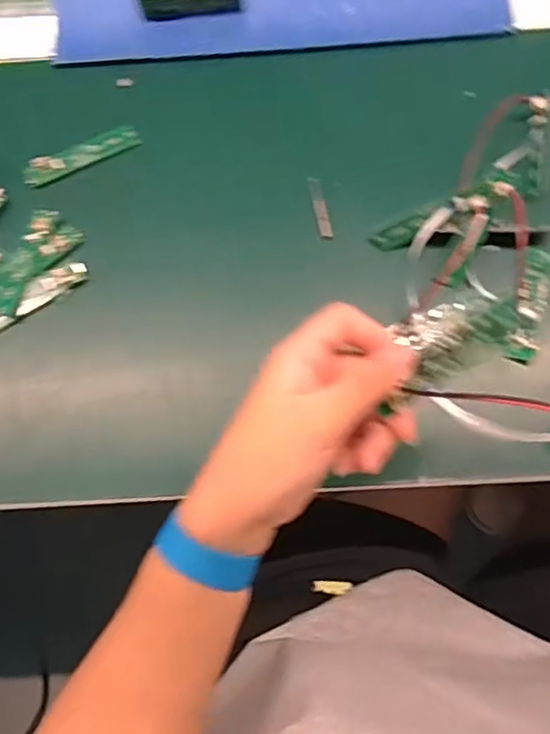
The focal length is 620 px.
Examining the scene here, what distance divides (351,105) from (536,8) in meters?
0.35

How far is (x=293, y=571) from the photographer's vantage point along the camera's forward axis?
56.6 cm

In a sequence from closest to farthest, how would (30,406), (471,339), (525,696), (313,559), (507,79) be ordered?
(471,339)
(525,696)
(30,406)
(507,79)
(313,559)

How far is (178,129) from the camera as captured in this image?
0.47 meters

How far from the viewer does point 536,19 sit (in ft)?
2.14

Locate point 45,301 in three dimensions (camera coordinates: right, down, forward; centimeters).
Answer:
(-16.3, -4.6, 44.3)

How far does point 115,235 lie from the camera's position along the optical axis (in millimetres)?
455

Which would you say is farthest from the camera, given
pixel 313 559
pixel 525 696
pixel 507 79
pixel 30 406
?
pixel 313 559

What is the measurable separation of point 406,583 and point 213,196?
0.32 metres

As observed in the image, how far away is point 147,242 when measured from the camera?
458mm

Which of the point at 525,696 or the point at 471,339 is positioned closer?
the point at 471,339

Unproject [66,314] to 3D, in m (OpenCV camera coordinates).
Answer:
(-0.148, -0.037, 0.442)

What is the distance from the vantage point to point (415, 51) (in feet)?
1.55

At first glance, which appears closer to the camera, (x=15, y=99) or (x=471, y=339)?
(x=471, y=339)

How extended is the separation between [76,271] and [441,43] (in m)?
0.32

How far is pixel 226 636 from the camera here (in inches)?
12.26

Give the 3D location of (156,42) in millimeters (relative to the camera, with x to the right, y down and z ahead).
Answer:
(-93, -254, 493)

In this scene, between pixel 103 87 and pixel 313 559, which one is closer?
pixel 103 87

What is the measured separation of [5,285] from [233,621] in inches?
11.17

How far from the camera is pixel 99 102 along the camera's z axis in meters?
0.49

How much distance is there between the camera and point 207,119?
1.564 feet

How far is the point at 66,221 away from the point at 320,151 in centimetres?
19.8

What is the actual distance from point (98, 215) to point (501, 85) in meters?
0.32
